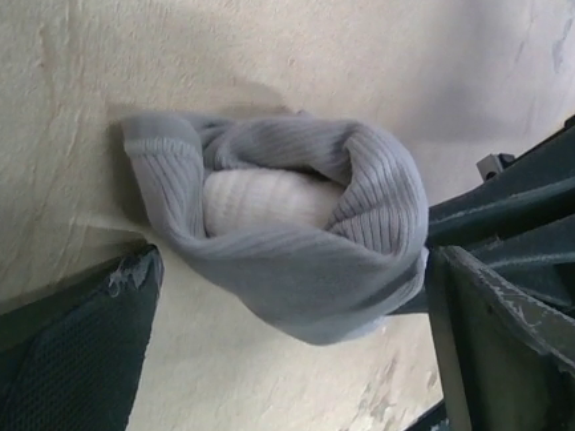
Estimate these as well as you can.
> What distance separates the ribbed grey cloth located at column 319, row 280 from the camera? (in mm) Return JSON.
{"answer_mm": 135}
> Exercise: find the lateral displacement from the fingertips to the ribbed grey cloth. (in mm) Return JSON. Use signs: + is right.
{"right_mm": 4}
